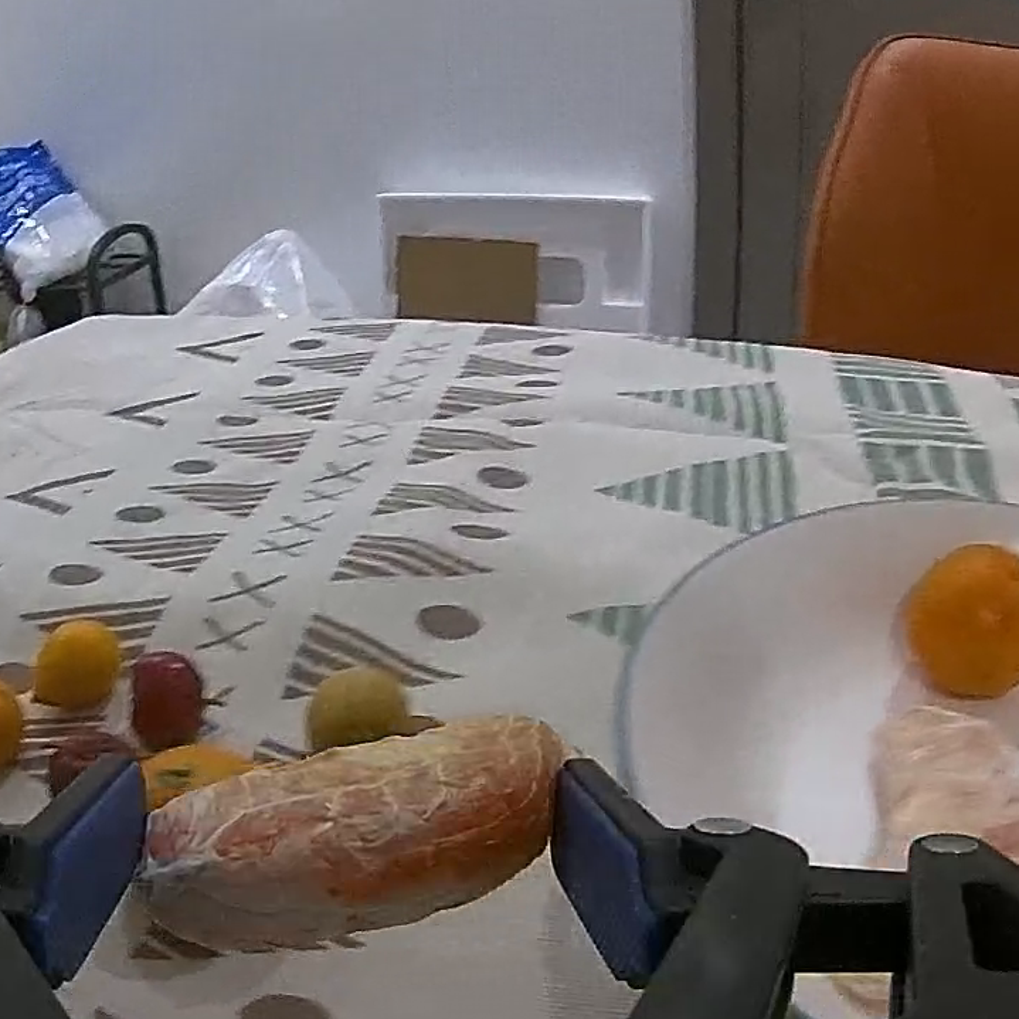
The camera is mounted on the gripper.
[request] Could the gripper sweep through the whole left half of the photo and hit the long peeled citrus segment?
[reply] yes
[request] Moving the long peeled citrus segment the least distance sideways to touch a side border, which border, right or left, would it touch?
[reply] left
